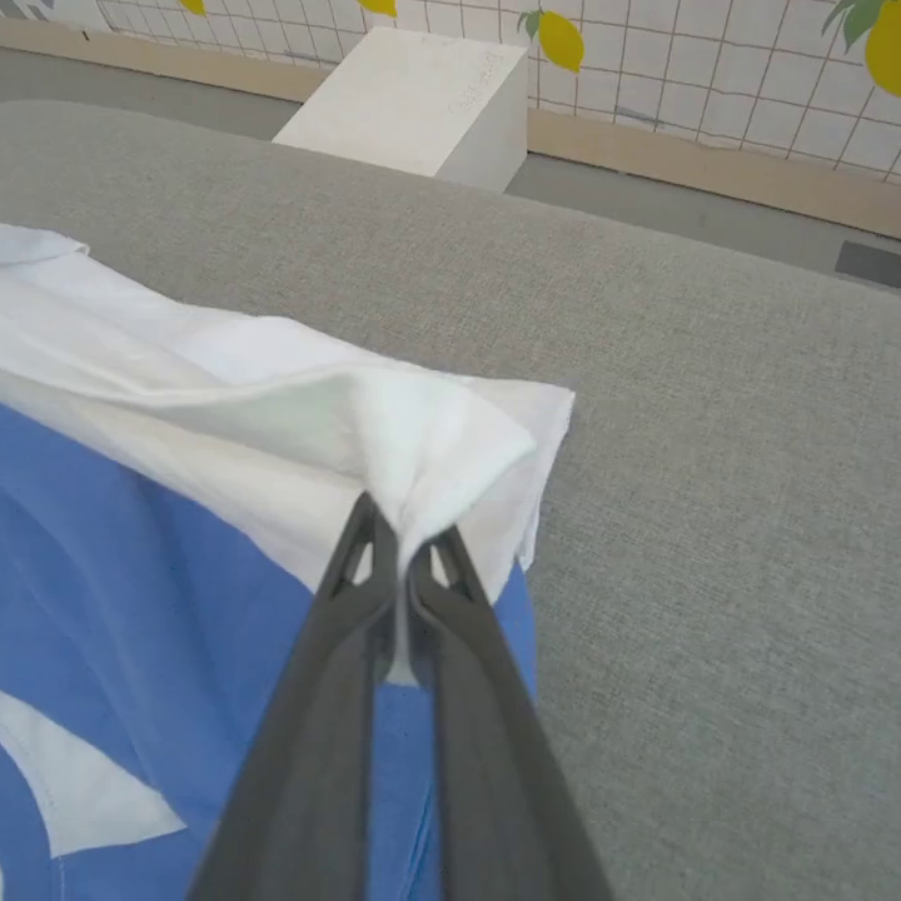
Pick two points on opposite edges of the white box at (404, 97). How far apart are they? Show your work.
Real span ~ 26.3 cm
Edges: (324, 80), (526, 123)
Span in the image = sqrt((526 - 324)**2 + (123 - 80)**2) = 207 px
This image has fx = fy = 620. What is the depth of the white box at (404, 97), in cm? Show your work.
Distance from the camera = focal length * real span / span in the image = 620 * 26.3 / 207 = 78.8 cm
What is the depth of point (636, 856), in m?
0.169
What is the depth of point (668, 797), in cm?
17.4
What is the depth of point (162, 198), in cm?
36.4
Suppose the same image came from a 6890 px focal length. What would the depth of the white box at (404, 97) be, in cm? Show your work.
Distance from the camera = focal length * real span / span in the image = 6890 * 26.3 / 207 = 875.4 cm
